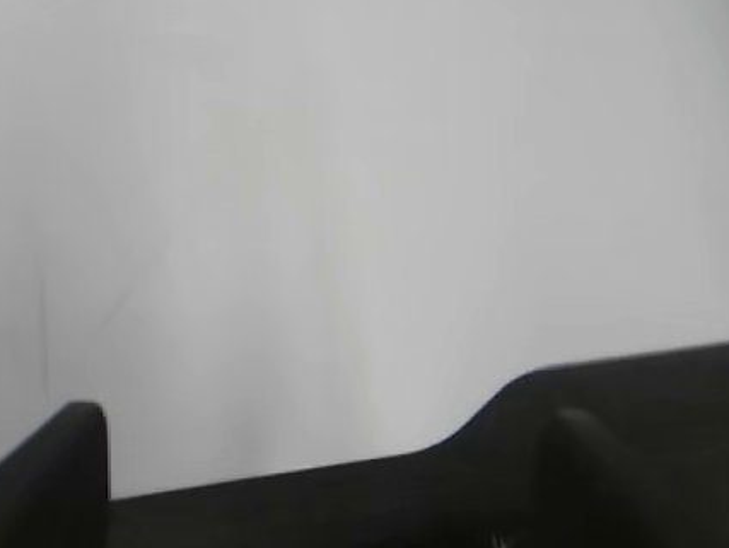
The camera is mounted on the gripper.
How far from the camera would you say point x=178, y=142 is? No need to be exact.
Answer: 0.35m.
0.5m: is point x=168, y=161 farther than that from the camera?
Answer: No.
Any idea how far point x=437, y=386 is from point x=340, y=337? No need to be exact.
Answer: 0.04m.
Please tell me the depth of point x=654, y=116 as seen from the camera. No need to be exact.
Answer: 0.38m.
How far is point x=178, y=142 away from point x=581, y=40? No need to be exact.
Answer: 0.19m.
Compute the depth of point x=212, y=7 in camera coordinates. No need to be exact.
Answer: 0.37m.
